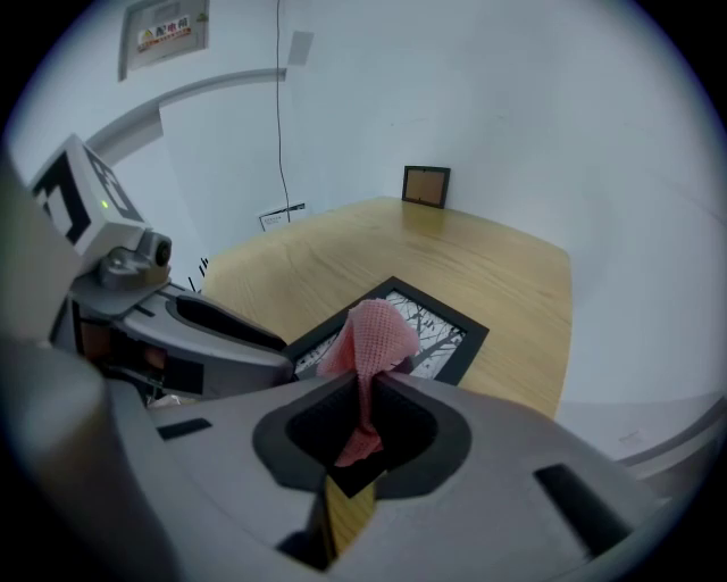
What's the z-distance of the pink cloth at (372,329) from the camera? Measure in mm. A rough figure will do. Answer in JSON. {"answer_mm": 106}
Okay, the spot at (323,174) versus the spot at (510,181): which one's closer to the camera? Answer in JSON. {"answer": "spot at (510,181)"}
Straight-line distance, the spot at (344,213) to the pink cloth at (372,329)? Measure in mm. A rough figure will do. Answer in JSON. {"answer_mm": 427}
In this picture, how far from the camera is the spot at (233,342)? Measure in mm. A rough figure will do. Answer in JSON. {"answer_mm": 83}
i need the depth for the spot at (415,359)
Measure in mm. A rough figure will do. Answer in JSON. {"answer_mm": 120}
Which of these two is further from the camera: the spot at (218,229), the spot at (256,264)? Answer in JSON. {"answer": "spot at (218,229)"}
